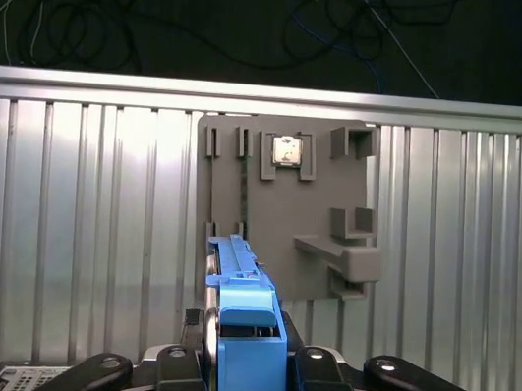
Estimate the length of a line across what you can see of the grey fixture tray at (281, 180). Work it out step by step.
Actual span ≈ 21.6 cm
Edge pixels: (288, 117), (288, 300)
Span in the image = 300 − 117 = 183 px
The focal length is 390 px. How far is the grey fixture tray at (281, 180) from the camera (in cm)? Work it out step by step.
Distance from the camera = focal length × actual span / span in the image = 390 × 21.6 / 183 = 46.0 cm
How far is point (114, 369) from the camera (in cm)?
10.1
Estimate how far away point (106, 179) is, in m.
0.446
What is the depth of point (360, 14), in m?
1.296
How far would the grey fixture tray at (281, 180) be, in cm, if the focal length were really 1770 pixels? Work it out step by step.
Distance from the camera = focal length × actual span / span in the image = 1770 × 21.6 / 183 = 208.9 cm
